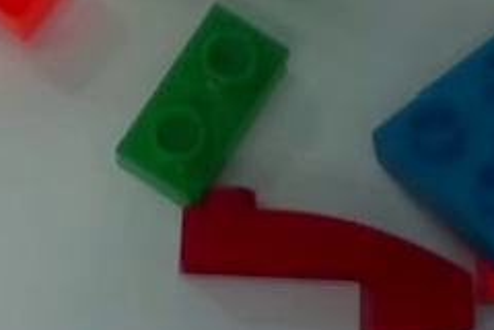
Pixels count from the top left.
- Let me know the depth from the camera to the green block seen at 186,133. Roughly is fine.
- 21 centimetres
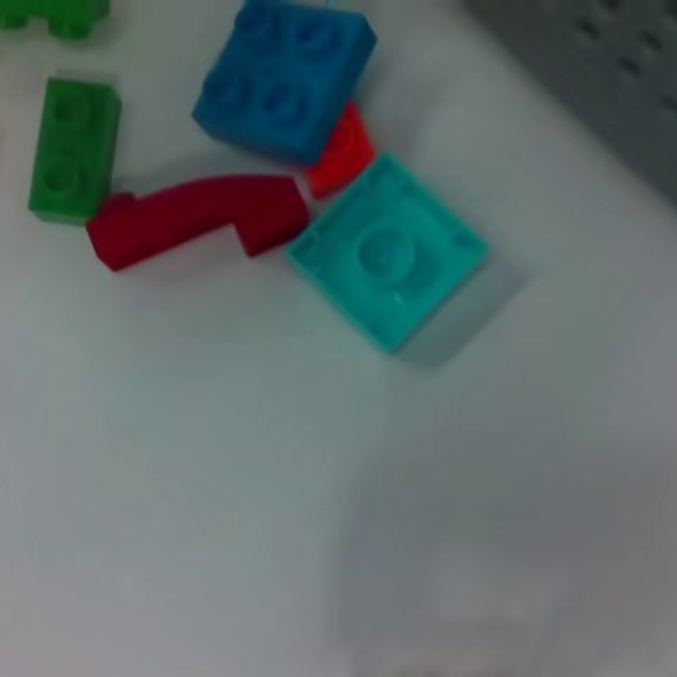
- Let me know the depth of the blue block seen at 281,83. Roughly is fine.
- 19 centimetres
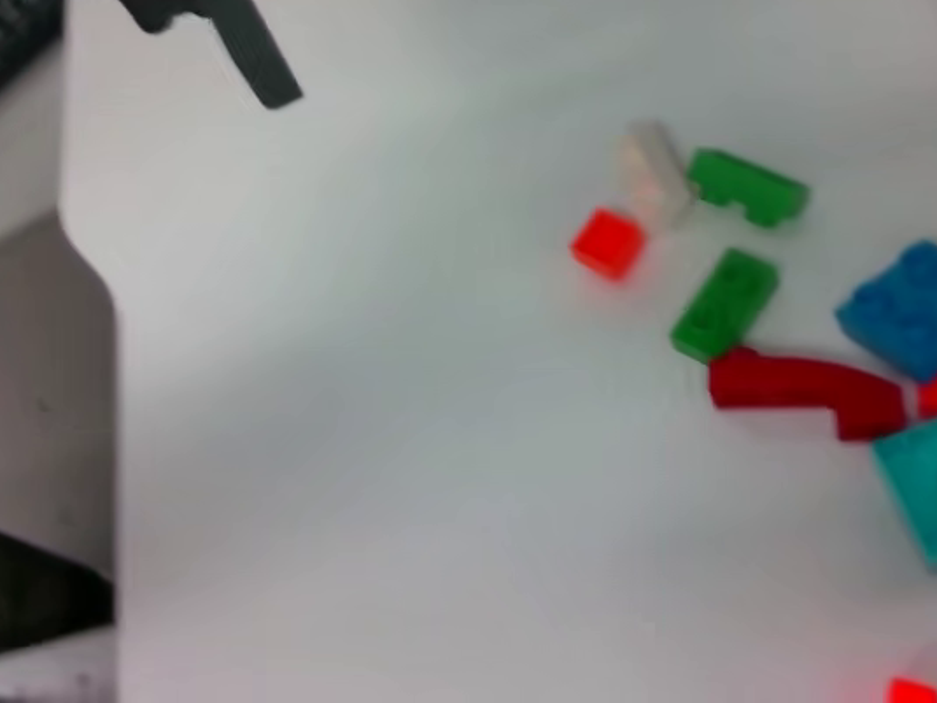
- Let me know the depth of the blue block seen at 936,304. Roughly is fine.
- 27 centimetres
